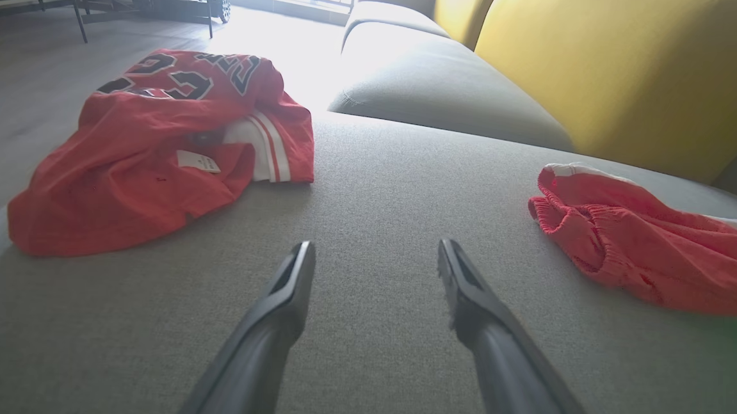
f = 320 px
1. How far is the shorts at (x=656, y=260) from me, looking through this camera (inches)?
9 in.
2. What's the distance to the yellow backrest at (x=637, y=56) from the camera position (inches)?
23 in.
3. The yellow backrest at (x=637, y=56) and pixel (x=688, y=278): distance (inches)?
24 in.
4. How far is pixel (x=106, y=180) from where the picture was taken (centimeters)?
20 cm.
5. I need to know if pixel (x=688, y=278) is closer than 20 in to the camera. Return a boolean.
True
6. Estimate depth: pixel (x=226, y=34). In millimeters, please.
2056 mm.
